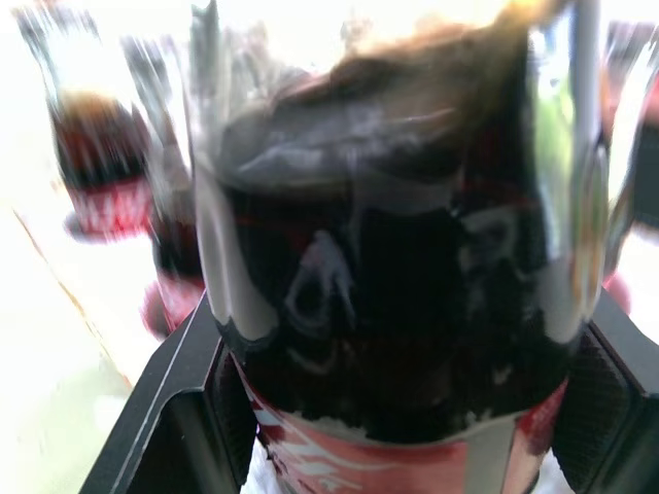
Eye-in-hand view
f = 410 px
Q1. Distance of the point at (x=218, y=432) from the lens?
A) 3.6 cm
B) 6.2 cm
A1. B

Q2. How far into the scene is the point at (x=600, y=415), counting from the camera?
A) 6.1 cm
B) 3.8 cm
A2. A

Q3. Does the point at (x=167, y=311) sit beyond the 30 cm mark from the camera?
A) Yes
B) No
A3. B

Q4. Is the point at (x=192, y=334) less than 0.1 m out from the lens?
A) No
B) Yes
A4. B

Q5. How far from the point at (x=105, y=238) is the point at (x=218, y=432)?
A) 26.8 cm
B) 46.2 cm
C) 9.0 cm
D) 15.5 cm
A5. D

